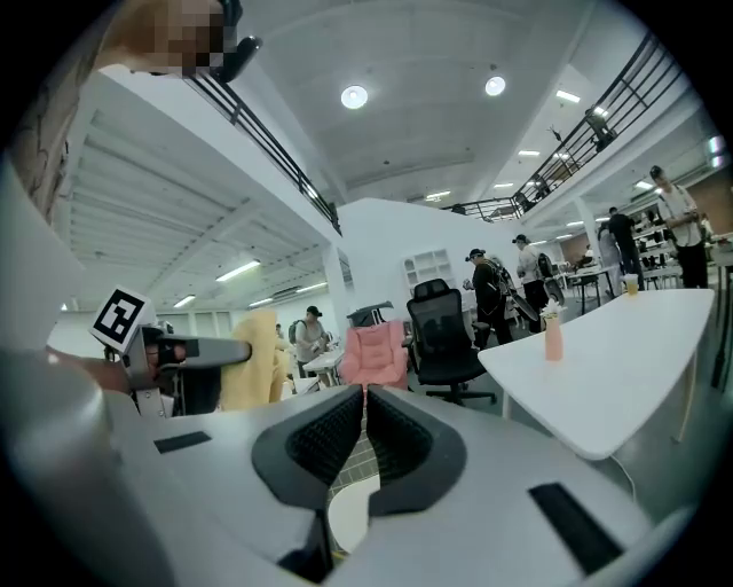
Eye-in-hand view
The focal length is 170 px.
Q: Tell me how far into the scene the spot at (283,192) sits, measured from the camera. Measure in meters.
A: approx. 1.6 m
Q: Tell me how far into the scene the spot at (451,261) sits, measured from the camera. Measure in meters.
A: approx. 3.4 m
Q: Tell me how far into the scene the spot at (419,180) sits, measured from the camera. Measure in meters.
A: approx. 6.5 m
Q: Tell me how far into the scene the spot at (485,171) sits, measured from the camera. Measure in meters.
A: approx. 5.5 m
Q: Tell me how far into the scene the spot at (475,385) sits, measured from the camera. Measure in meters.
A: approx. 1.5 m
Q: Tell me how far into the scene the spot at (387,189) sits, measured from the camera. Measure in meters.
A: approx. 6.7 m
